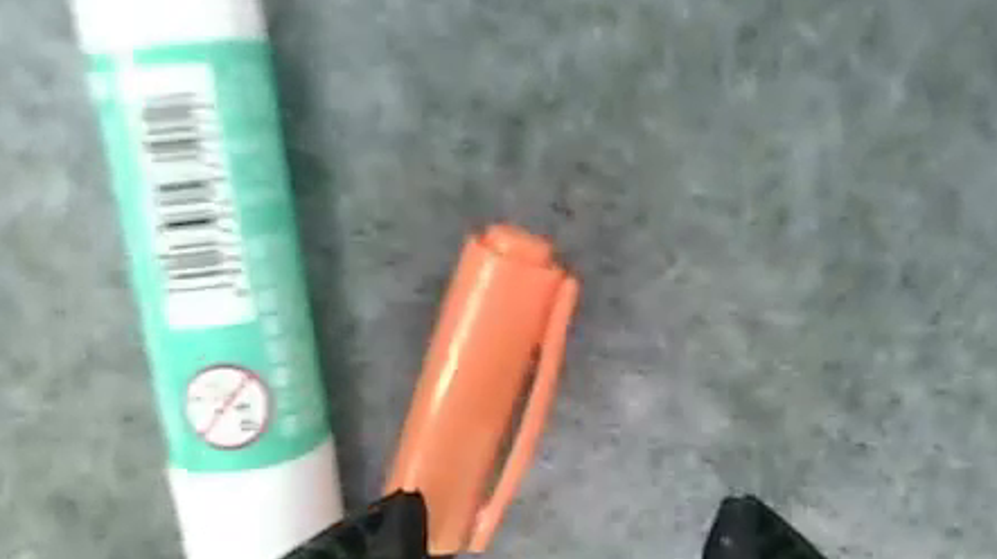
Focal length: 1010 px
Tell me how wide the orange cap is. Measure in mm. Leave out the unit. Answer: 17
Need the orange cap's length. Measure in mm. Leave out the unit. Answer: 44
